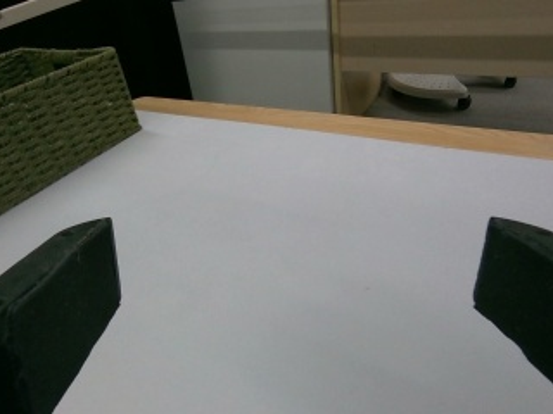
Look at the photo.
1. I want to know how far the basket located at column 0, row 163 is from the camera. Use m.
Roughly 0.410m.
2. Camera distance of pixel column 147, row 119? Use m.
Estimated at 0.598m.
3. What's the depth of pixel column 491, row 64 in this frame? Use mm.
Roughly 1252mm.
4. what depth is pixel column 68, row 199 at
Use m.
Depth: 0.430m.
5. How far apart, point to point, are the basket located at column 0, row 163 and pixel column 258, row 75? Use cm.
Around 134.1cm.
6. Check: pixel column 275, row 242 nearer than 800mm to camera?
yep
